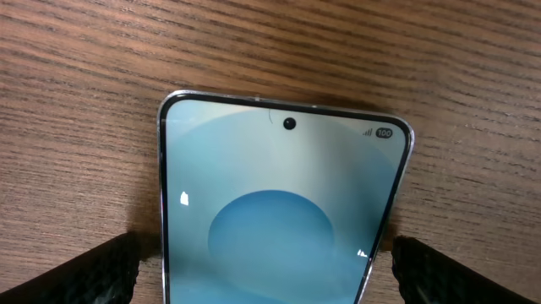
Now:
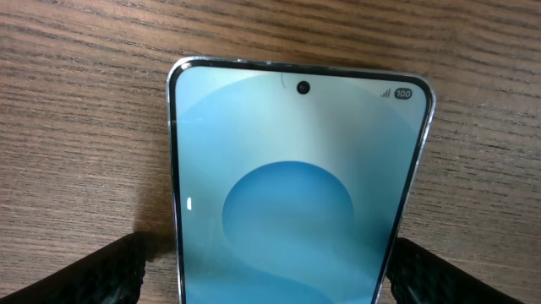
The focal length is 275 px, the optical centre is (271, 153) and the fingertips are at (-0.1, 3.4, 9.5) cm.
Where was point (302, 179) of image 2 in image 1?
[287, 206]
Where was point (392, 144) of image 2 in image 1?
[373, 177]
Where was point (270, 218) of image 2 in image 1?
[255, 239]
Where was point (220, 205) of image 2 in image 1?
[206, 227]
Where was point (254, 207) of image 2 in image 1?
[240, 229]
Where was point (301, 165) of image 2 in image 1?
[286, 194]
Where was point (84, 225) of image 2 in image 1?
[73, 239]
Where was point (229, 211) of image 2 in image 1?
[216, 232]
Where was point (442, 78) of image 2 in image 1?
[423, 115]
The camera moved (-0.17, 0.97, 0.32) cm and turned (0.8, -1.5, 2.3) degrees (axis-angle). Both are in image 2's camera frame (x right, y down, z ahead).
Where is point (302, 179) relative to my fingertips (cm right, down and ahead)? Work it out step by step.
In image 1: (287, 206)
Lens distortion: small
Without the rotation = (287, 206) rotated by (-0.8, 1.5, -2.3) degrees = (296, 209)
Parallax in y = 209 - 179 = 30 px
Pixels from centre = 209 - 153 = 56 px
Depth = (focal length · move down - pixels from centre · move ahead) / parallax = (275 · 0.97 - 56 · 0.32) / 30 = (266.75 - 17.92) / 30 = 248.83 / 30 = 8.3 cm
Right of the camera = (x - centre x) · depth / focal length = (302 - 271) · 8.3 / 275 = 0.9 cm
Down from the camera = (y - centre y) · depth / focal length = (179 - 153) · 8.3 / 275 = 0.8 cm
From the fingertips = (right, down, depth) - fingertips = (0.9, 0.8, 8.3) - (-0.1, 3.4, 9.5) = (1.0, -2.6, -1.2) cm
Would the fingertips close on that exact spot? no
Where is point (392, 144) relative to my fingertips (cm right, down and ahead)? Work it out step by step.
In image 1: (373, 177)
Lens distortion: small
Without the rotation = (373, 177) rotated by (-0.8, 1.5, -2.3) degrees = (382, 177)
Parallax in y = 177 - 144 = 33 px
Pixels from centre = 177 - 153 = 24 px
Depth = (focal length · move down - pixels from centre · move ahead) / parallax = (275 · 0.97 - 24 · 0.32) / 33 = (266.75 - 7.68) / 33 = 259.07 / 33 = 7.9 cm
Right of the camera = (x - centre x) · depth / focal length = (392 - 271) · 7.9 / 275 = 3.5 cm
Down from the camera = (y - centre y) · depth / focal length = (144 - 153) · 7.9 / 275 = -0.3 cm
From the fingertips = (right, down, depth) - fingertips = (3.5, -0.3, 7.9) - (-0.1, 3.4, 9.5) = (3.6, -3.7, -1.6) cm
Would the fingertips close on that exact spot? no
